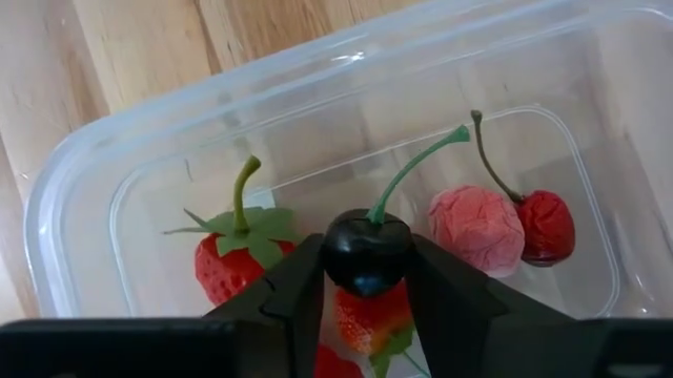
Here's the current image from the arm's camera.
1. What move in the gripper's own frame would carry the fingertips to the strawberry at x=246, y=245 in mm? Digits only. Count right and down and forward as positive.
-39, -4, -3
